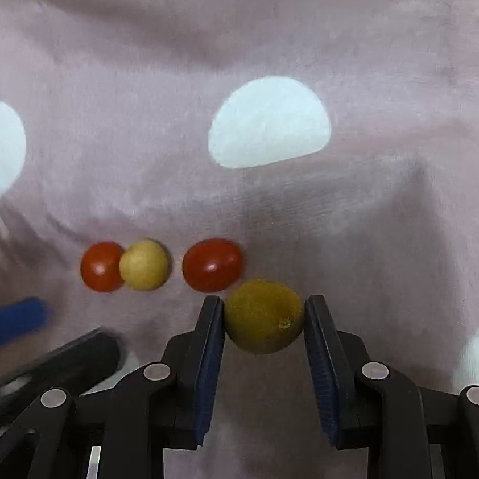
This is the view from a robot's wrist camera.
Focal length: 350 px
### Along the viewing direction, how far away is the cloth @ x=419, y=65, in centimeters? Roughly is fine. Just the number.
18

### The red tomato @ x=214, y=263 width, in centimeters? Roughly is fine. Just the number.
3

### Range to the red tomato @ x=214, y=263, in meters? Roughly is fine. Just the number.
0.16

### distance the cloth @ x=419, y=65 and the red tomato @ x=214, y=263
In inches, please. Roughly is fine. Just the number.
6

